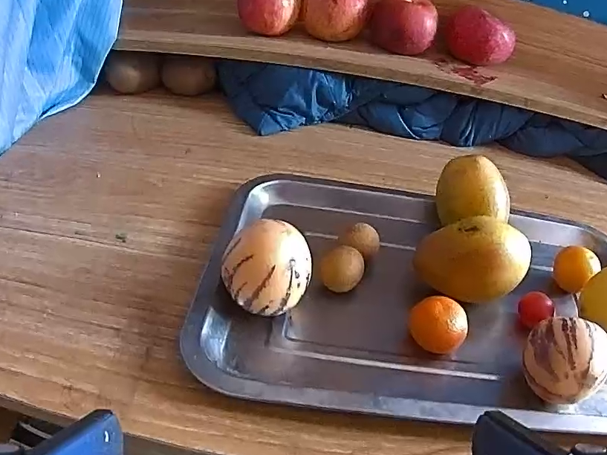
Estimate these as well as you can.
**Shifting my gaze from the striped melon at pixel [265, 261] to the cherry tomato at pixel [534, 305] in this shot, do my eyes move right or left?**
right

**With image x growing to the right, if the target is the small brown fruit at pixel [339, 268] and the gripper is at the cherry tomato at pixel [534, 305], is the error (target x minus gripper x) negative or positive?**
negative

